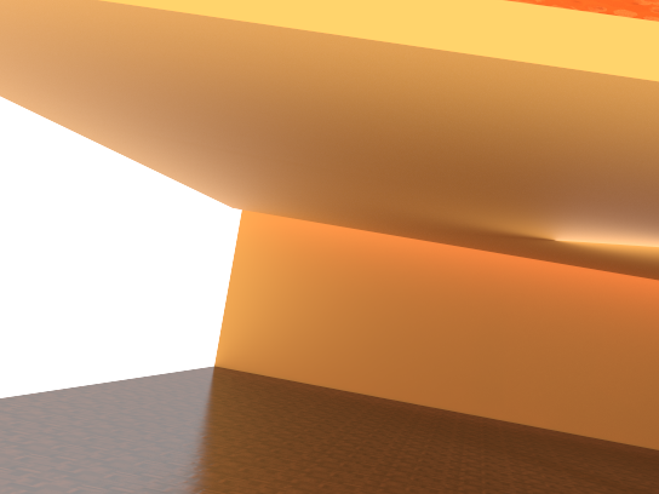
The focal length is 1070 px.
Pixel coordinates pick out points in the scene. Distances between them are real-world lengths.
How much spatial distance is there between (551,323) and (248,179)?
4.57 m

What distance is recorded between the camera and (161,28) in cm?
356

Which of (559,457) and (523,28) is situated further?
(559,457)

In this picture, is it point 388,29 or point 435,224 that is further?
point 435,224

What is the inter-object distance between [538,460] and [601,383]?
10.6 ft

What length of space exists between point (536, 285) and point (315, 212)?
278 centimetres

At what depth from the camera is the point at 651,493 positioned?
7414 mm

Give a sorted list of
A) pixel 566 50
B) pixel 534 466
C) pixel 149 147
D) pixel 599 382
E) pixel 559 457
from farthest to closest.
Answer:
pixel 599 382 → pixel 559 457 → pixel 534 466 → pixel 149 147 → pixel 566 50

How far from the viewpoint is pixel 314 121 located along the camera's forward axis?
16.0 ft

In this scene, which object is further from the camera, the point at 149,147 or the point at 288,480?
the point at 149,147

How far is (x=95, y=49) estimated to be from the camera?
4107 mm

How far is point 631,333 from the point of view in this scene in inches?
440

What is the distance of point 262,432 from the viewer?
7.01 meters

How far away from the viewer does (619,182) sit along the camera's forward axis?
5.01 meters

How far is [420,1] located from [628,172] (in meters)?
1.87

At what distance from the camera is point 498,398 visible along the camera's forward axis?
11.3m

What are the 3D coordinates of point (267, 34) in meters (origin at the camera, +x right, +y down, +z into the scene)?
(-0.19, -0.66, 3.38)

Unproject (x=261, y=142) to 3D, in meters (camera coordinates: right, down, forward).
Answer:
(-0.37, -0.56, 5.86)

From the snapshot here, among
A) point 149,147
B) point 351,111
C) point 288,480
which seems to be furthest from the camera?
point 149,147

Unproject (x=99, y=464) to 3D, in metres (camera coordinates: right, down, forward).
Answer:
(-1.07, 1.01, 4.94)

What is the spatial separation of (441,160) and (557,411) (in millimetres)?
6530

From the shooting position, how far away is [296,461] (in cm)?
603

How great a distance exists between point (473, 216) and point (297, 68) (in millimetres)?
4140
